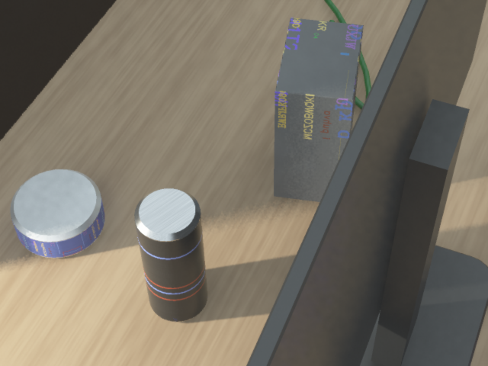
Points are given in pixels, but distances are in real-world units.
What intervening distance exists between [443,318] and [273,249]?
16.8cm

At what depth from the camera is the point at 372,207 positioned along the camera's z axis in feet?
1.648

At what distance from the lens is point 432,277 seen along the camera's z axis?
2.827 feet

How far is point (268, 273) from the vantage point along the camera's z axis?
0.879 metres

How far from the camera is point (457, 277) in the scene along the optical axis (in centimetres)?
86.1

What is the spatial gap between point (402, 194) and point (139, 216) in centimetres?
22.0

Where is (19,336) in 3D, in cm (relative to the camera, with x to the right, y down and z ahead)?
(-19.8, 13.6, 84.2)

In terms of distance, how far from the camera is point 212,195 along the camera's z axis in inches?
36.84

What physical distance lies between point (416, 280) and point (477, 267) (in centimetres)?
19.3

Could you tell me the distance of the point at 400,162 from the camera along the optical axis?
573mm

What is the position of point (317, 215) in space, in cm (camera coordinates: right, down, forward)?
(3.0, 1.3, 38.6)

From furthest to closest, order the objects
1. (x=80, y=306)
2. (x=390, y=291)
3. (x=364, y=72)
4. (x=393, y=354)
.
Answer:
(x=364, y=72) > (x=80, y=306) > (x=393, y=354) > (x=390, y=291)

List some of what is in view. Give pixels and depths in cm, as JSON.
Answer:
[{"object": "can", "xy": [172, 253], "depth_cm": 75.9}]

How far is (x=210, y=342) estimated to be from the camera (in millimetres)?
835

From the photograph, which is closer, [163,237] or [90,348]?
[163,237]

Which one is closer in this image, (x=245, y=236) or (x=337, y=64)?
(x=337, y=64)

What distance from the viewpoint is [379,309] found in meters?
0.754

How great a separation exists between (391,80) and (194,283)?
0.411 meters
